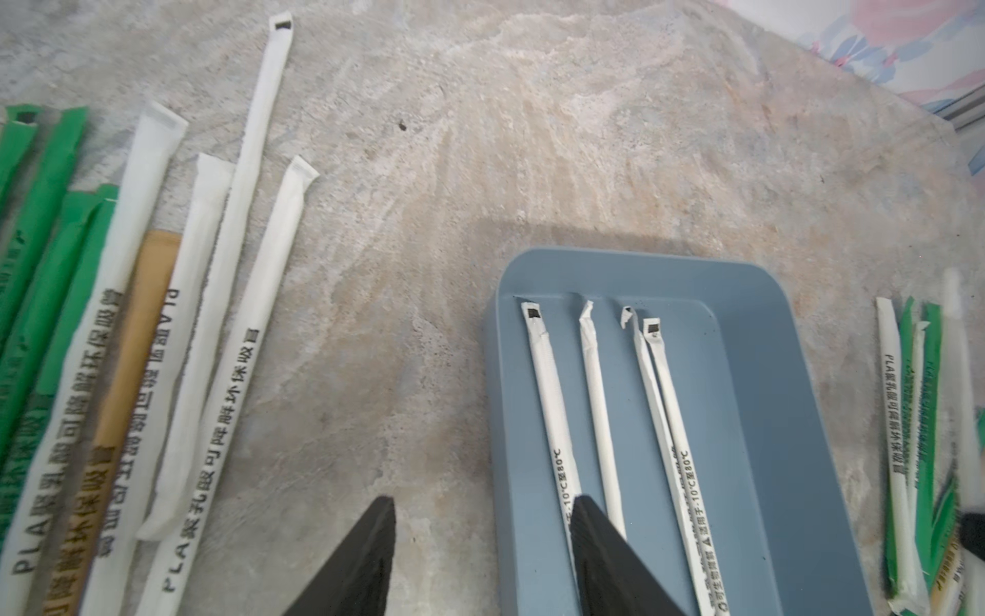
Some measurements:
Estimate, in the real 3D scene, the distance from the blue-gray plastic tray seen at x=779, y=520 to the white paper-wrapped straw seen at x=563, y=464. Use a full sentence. The estimated distance from the white paper-wrapped straw seen at x=563, y=464 to the blue-gray plastic tray seen at x=779, y=520 is 139 millimetres.
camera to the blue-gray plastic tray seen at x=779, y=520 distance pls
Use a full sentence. Seen from the camera, the blue-gray plastic tray seen at x=779, y=520 lies at a depth of 195 millimetres.
